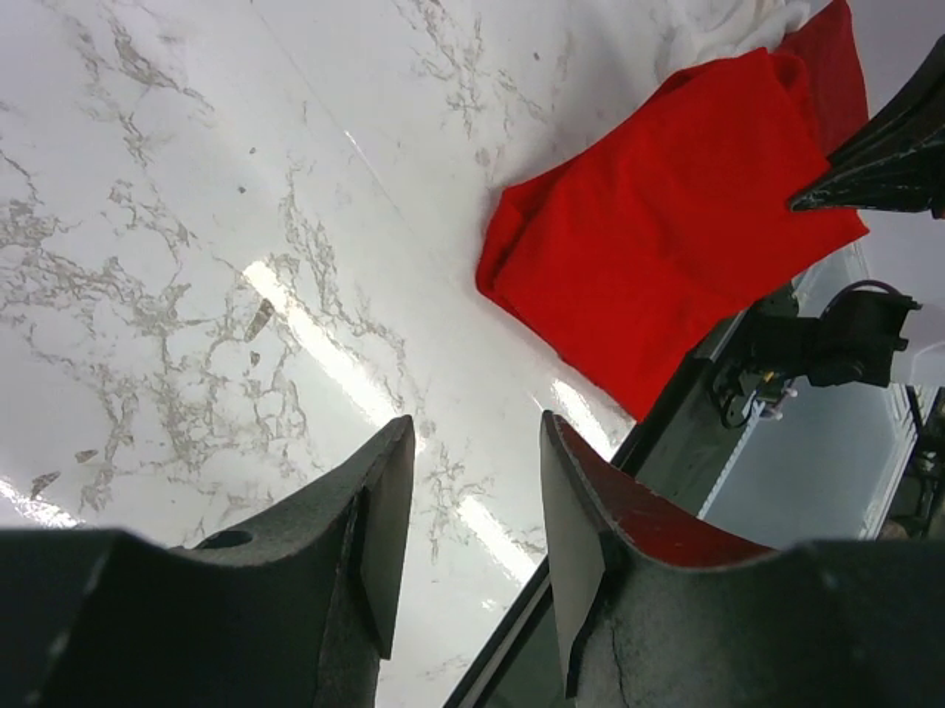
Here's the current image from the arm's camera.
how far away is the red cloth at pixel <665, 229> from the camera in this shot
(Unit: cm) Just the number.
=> 40.8
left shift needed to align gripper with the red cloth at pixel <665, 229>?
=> No.
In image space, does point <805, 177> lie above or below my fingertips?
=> Above.
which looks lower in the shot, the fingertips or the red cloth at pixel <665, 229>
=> The fingertips.
